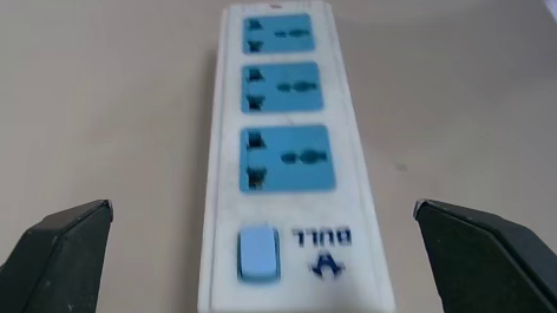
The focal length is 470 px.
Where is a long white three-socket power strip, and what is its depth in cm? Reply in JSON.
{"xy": [295, 275], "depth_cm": 13.7}
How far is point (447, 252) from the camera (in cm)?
9.1
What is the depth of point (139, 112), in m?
0.241
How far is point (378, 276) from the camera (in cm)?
13.4
